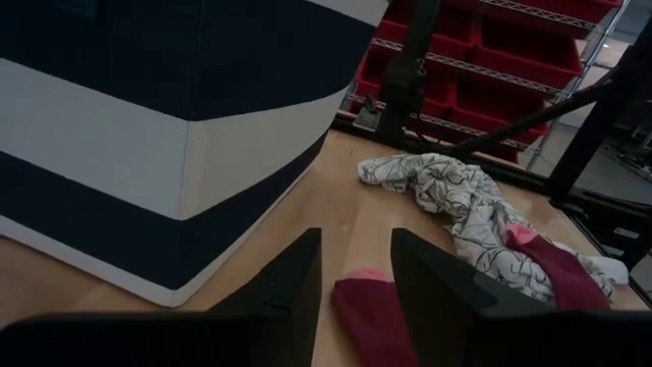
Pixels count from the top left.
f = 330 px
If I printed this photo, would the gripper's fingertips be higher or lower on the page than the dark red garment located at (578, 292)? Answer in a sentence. In the photo, the gripper's fingertips appear higher than the dark red garment located at (578, 292).
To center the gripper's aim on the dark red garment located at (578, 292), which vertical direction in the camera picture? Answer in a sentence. In the wrist camera frame, the gripper points at the dark red garment located at (578, 292) by going down.
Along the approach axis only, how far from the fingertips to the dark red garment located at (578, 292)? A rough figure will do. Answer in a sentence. To be level with the dark red garment located at (578, 292), the gripper must still advance 17 centimeters.
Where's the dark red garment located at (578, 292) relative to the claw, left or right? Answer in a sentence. Measured against the claw, the dark red garment located at (578, 292) lies right.
